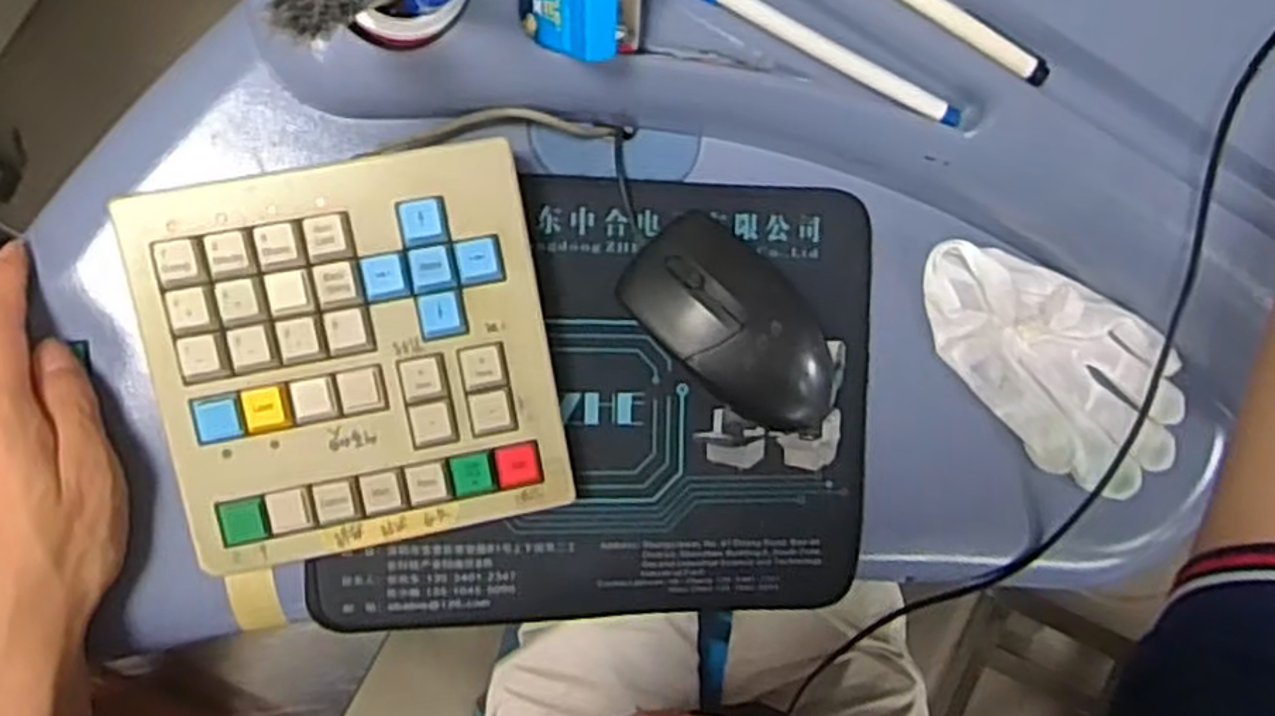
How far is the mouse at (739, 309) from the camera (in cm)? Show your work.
Edges: (650, 240), (831, 411)
True size ≈ 11.1 cm
Apparent size = √((831 - 650)² + (411 - 240)²) = 249 px
Focal length ≈ 930 px
Depth = focal length · true size / apparent size = 930 · 11.1 / 249 = 41.5 cm
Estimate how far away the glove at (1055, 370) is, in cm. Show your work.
Edges: (923, 301), (1176, 441)
True size ≈ 13.9 cm
Apparent size = √((1176 - 923)² + (441 - 301)²) = 289 px
Depth = focal length · true size / apparent size = 930 · 13.9 / 289 = 44.7 cm
